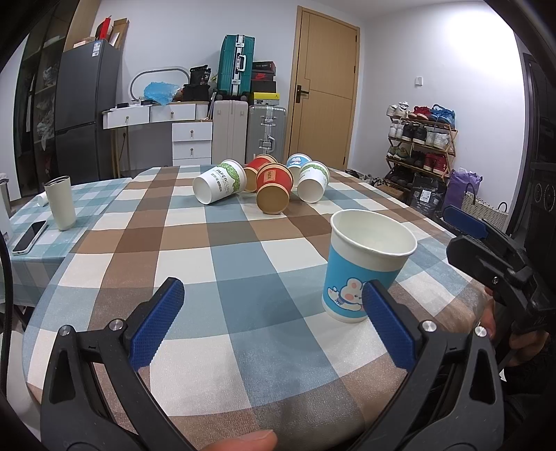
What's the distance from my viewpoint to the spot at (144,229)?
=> 274 mm
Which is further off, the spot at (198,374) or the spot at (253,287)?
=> the spot at (253,287)
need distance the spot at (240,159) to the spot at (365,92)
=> 1987 mm
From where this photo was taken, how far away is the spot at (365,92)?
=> 2316 mm
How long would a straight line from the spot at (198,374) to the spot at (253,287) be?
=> 104 mm
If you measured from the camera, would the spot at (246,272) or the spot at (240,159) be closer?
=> the spot at (246,272)
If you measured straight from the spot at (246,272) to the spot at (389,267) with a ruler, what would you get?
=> 144 mm
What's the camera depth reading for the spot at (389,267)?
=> 130 mm
